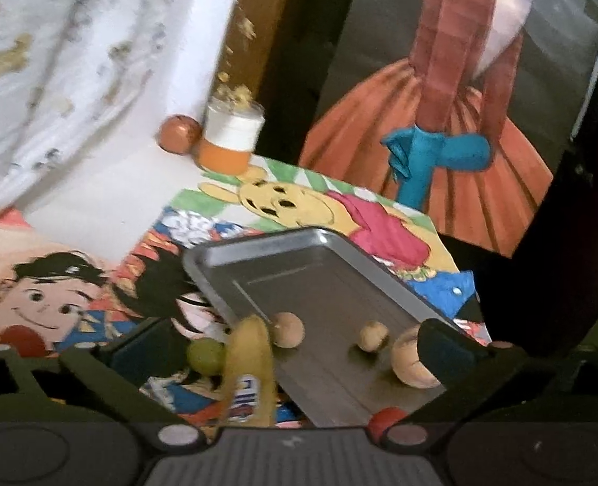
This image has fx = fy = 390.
Point to a small green fruit.
(205, 355)
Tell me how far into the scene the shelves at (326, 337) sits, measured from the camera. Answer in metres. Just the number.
Can't see any shelves.
Find a metal tray and give the pixel.
(316, 278)
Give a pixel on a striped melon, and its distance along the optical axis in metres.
Not in view.
quick check: the point at (504, 229) or the point at (106, 329) closer to cam?
point at (106, 329)
Find the banana and give the pixel.
(250, 376)
